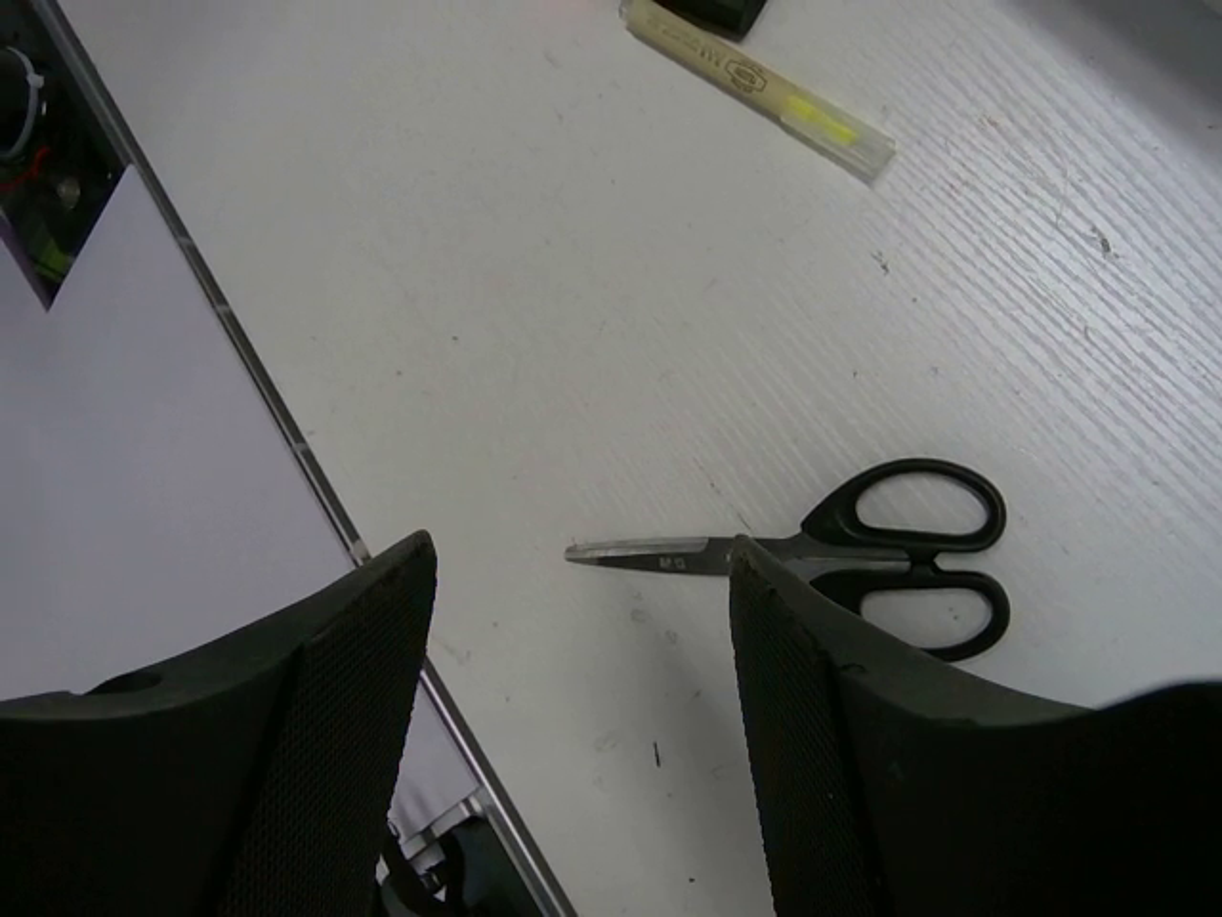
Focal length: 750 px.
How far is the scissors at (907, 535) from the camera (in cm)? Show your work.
True size: about 4.6 cm
Endpoints: (878, 591), (947, 463)
Apparent size = sqrt((947 - 878)^2 + (591 - 463)^2) = 145 px
Distance = focal length * true size / apparent size = 750 * 4.6 / 145 = 23.8 cm
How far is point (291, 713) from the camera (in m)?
0.082
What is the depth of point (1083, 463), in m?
0.219
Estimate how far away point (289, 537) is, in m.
0.377
